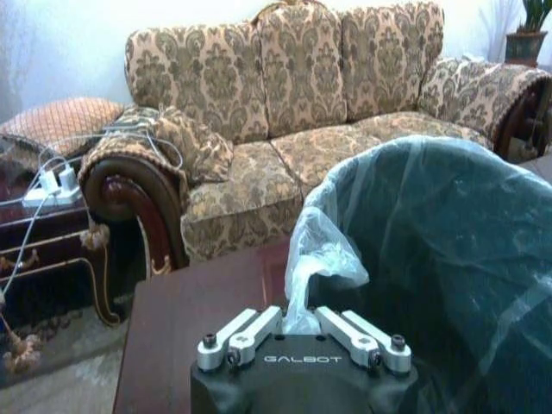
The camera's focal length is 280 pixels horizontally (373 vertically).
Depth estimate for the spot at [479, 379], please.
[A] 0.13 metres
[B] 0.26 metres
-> [B]
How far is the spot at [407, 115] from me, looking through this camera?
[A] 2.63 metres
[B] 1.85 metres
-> [B]
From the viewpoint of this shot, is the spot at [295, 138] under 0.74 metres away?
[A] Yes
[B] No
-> [B]
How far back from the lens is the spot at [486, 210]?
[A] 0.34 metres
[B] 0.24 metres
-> [B]
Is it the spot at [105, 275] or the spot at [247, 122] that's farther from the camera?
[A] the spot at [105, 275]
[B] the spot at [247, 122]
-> [B]
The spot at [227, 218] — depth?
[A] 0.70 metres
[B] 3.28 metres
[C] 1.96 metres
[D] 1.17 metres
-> [D]
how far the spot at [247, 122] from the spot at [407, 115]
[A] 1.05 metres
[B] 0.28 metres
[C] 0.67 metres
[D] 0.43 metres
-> [A]
